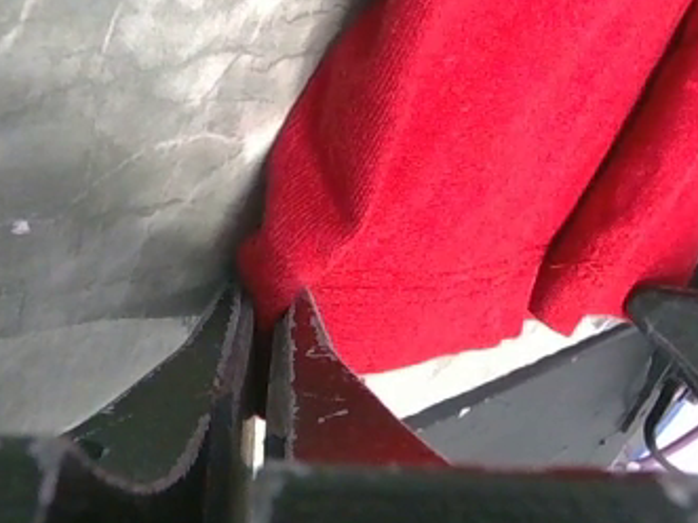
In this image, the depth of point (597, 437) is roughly 434 mm.
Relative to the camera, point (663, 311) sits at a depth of 286 mm.
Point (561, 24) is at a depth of 164 mm.
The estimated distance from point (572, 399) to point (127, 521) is 335 mm.
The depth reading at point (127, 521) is 45 mm.
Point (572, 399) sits 359 mm from the camera.
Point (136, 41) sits 103 mm from the camera.
